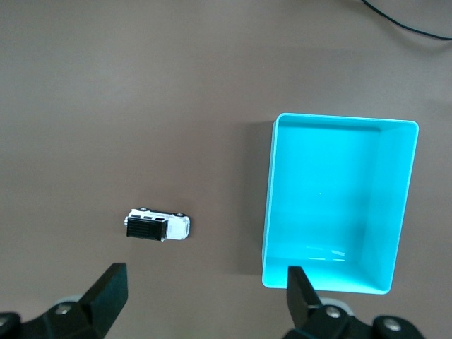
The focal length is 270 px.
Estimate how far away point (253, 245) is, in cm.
60.0
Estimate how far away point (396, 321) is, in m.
0.10
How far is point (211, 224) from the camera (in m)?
0.59
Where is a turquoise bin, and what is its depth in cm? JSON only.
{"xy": [340, 174], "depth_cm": 57.1}
